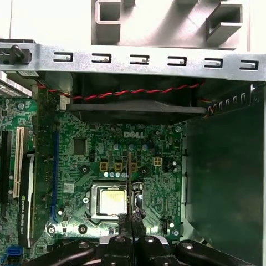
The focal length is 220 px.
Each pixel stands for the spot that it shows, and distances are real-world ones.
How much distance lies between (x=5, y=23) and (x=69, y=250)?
31.5cm

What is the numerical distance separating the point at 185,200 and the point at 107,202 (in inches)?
4.03

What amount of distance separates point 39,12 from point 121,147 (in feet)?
0.719

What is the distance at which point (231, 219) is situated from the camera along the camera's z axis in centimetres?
18.5

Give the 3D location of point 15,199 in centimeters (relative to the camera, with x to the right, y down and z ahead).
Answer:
(-14.8, 8.4, 26.4)

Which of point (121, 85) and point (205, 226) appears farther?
point (205, 226)

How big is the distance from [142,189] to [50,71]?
19.7 centimetres

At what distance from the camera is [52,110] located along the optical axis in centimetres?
24.8

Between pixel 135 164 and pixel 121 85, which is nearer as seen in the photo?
pixel 121 85

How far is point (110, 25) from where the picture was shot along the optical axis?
0.261m

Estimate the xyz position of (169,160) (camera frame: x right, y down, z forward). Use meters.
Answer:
(0.047, 0.035, 0.288)

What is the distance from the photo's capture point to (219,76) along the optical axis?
134 mm

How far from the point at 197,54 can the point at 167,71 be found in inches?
0.82

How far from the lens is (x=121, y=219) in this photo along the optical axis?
15.2 centimetres

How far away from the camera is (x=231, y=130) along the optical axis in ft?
0.626

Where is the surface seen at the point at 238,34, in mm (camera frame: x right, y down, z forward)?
(146, -137, 317)

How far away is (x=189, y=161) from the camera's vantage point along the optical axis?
28.6 cm

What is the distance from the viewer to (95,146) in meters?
0.279

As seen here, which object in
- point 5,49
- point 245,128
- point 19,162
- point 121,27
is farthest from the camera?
point 121,27

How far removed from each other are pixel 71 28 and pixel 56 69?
0.686ft

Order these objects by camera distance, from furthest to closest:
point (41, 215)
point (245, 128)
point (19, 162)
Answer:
point (19, 162) → point (41, 215) → point (245, 128)

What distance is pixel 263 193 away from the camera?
0.487ft

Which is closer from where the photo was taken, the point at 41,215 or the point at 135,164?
the point at 41,215
